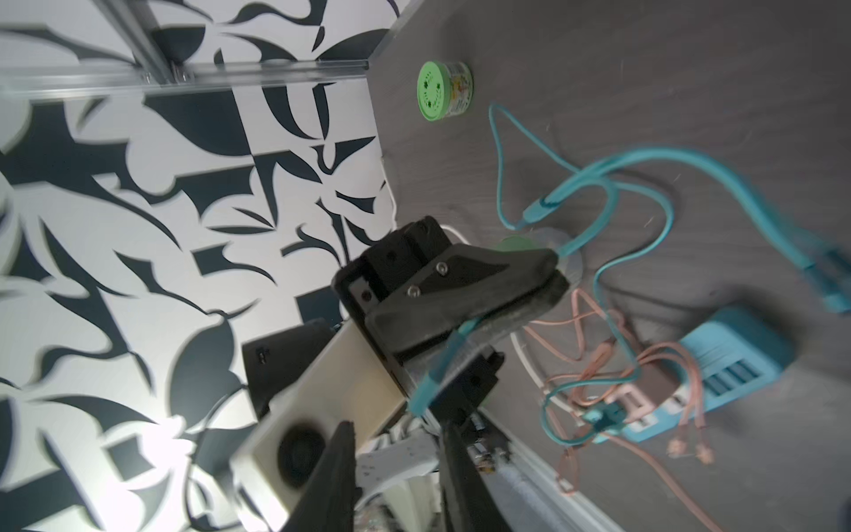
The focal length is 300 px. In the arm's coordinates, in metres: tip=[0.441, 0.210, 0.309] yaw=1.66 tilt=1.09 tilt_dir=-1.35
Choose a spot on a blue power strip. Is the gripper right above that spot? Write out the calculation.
Blue power strip: at (743, 355)
Going straight down, the gripper lands at: (783, 235)
Offset right in the image ~ 0.024 m (measured parallel to the ground, though from here the point appears left of the landing spot)
Offset up in the image ~ -0.074 m
Image right, in the arm's axes = (cos(yaw), sin(yaw)) = (cos(1.66), sin(1.66)) = (-0.089, 0.996)
Image up, in the arm's axes = (-sin(yaw), cos(yaw)) = (-0.996, -0.089)
Move = offset right * image right + offset up * image up = 0.024 * (-0.089, 0.996) + (-0.074) * (-0.996, -0.089) = (0.072, 0.030) m
Goal = tip + move = (0.441, 0.210) + (0.072, 0.030) = (0.513, 0.240) m
Length of the move = sqrt(0.072**2 + 0.030**2) = 0.078 m
Lined up (within 0.02 m)? 0.078 >= 0.02, so no
